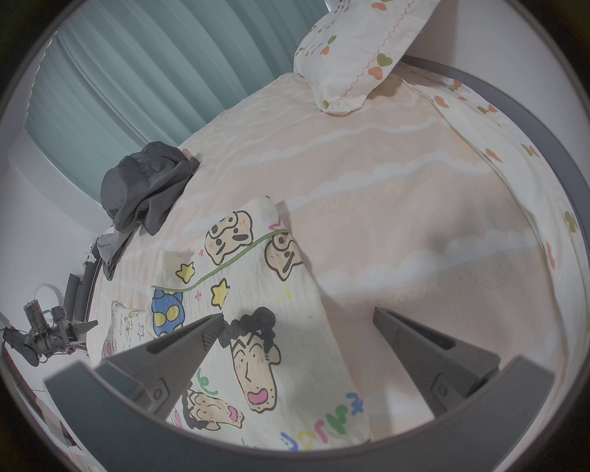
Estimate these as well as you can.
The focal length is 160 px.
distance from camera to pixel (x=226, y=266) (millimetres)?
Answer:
~118 millimetres
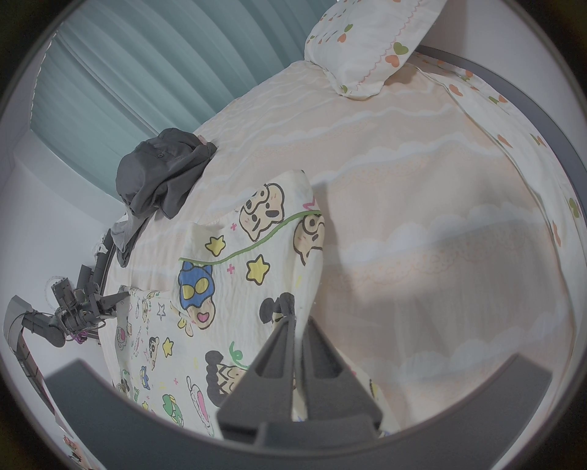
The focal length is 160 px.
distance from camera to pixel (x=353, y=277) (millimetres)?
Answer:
~94 millimetres
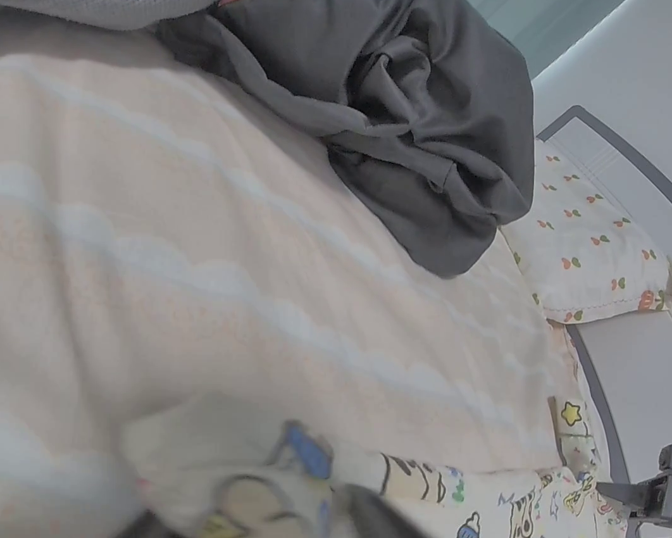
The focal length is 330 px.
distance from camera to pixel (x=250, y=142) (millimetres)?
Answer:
~201 millimetres
